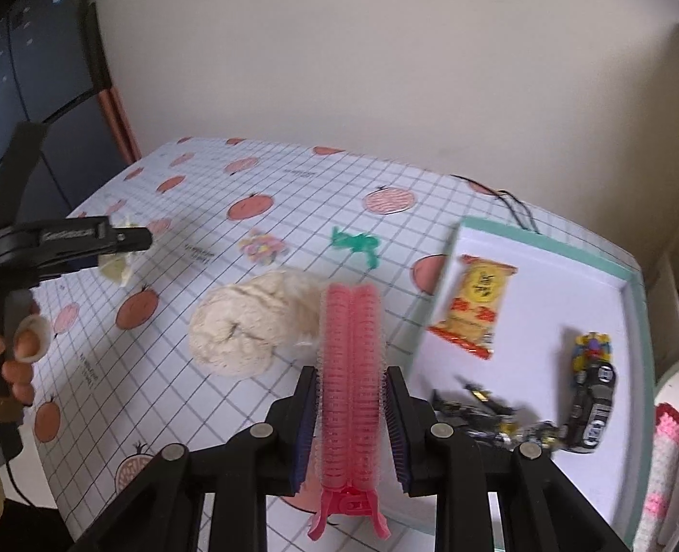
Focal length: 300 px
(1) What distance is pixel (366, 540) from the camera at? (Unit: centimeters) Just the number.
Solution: 13.7
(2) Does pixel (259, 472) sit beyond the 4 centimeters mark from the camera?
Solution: yes
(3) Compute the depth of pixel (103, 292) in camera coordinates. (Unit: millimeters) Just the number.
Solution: 341
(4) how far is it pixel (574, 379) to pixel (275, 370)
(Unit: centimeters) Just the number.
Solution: 26.3
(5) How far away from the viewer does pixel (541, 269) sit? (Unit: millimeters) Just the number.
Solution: 270
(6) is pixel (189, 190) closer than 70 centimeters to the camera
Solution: yes
